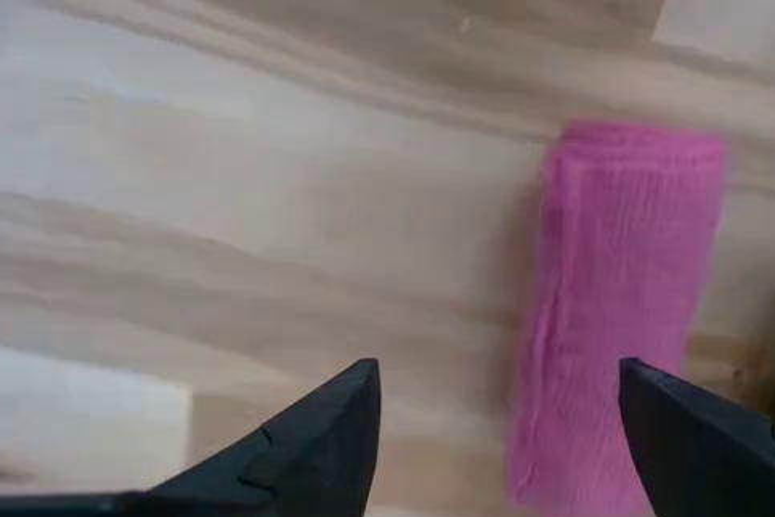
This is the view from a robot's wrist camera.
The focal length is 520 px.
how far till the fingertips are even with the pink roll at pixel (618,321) around 3.5 centimetres
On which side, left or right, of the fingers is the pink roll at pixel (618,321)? right
